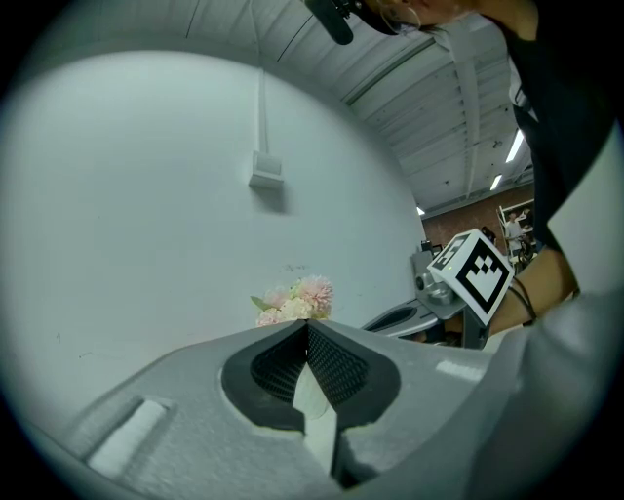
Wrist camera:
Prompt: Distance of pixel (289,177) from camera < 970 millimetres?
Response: yes

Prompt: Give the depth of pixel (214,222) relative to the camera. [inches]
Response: about 10.9 inches

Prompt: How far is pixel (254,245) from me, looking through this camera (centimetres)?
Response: about 32.0 centimetres

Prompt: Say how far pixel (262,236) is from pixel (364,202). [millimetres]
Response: about 517 millimetres

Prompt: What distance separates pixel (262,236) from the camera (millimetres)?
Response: about 335 millimetres

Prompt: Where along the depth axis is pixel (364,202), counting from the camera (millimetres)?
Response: about 654 millimetres

